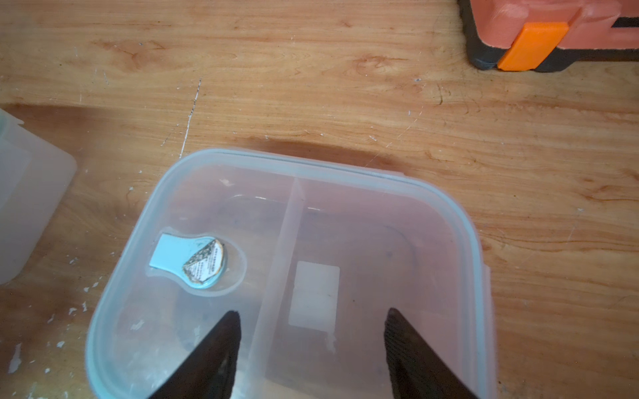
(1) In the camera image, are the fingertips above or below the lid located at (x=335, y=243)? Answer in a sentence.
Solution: The fingertips appear below the lid located at (x=335, y=243) in the camera image.
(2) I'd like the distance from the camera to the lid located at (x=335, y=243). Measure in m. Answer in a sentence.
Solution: In this image, the depth of the lid located at (x=335, y=243) is roughly 0.190m.
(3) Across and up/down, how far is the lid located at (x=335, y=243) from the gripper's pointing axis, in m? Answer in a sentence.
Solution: To line the gripper up with the lid located at (x=335, y=243) in its own frame, it should move 0.018m right and 0.031m down.
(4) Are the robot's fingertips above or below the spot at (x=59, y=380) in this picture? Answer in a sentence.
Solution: The robot's fingertips appear above the spot at (x=59, y=380) in the picture.
